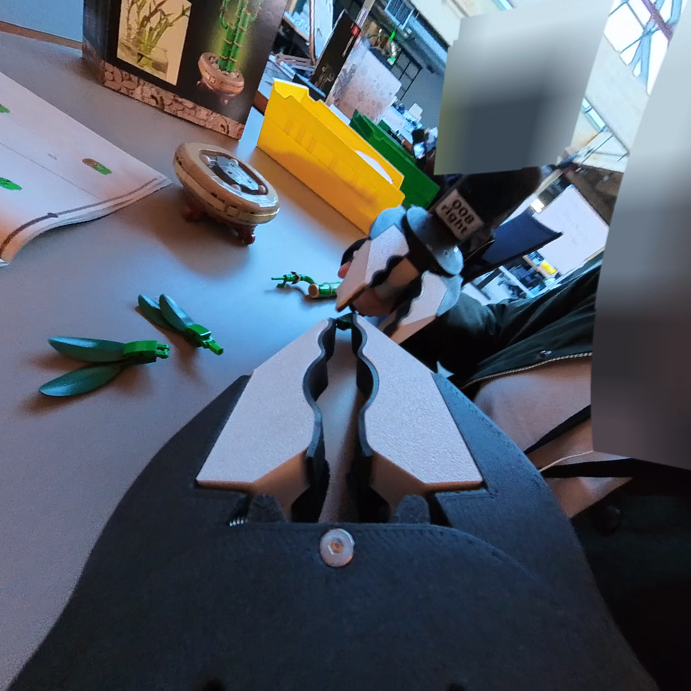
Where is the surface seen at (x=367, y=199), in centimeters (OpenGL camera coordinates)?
(4.3, 27.6, -54.9)

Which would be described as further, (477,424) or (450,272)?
(450,272)

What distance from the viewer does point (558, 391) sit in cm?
27.5

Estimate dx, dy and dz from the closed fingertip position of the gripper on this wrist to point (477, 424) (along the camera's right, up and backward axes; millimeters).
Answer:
(36, -35, 75)

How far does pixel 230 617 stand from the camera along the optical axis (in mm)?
43

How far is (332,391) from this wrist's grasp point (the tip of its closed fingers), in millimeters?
129

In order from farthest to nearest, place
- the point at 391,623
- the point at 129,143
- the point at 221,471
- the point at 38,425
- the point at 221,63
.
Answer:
1. the point at 221,63
2. the point at 129,143
3. the point at 38,425
4. the point at 221,471
5. the point at 391,623

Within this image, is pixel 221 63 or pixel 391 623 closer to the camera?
pixel 391 623

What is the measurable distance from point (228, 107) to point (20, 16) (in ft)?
0.730

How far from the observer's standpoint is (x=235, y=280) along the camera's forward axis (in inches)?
10.99

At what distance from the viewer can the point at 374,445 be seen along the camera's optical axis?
72 millimetres

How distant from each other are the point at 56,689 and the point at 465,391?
409 mm

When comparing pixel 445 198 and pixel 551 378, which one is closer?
pixel 445 198

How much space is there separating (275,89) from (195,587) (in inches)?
24.47

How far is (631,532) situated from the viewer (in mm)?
182

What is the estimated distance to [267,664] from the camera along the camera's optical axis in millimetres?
39

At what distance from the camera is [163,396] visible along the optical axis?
0.584ft

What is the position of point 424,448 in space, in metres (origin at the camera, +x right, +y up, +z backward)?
(0.020, -0.025, -0.071)

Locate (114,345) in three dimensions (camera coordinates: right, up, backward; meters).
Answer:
(-0.136, 0.000, -0.170)

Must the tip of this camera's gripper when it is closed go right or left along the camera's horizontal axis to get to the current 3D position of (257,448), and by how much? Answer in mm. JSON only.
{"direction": "left", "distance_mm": 21}

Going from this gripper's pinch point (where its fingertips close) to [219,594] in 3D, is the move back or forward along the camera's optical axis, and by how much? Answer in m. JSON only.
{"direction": "back", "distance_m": 0.108}

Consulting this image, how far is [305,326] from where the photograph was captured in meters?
0.301

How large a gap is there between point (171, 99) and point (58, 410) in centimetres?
44.9

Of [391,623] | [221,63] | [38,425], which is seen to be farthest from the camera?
[221,63]

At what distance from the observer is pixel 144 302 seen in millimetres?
203

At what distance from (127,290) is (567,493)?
1.179 ft

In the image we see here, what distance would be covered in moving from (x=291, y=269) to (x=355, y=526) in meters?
0.331
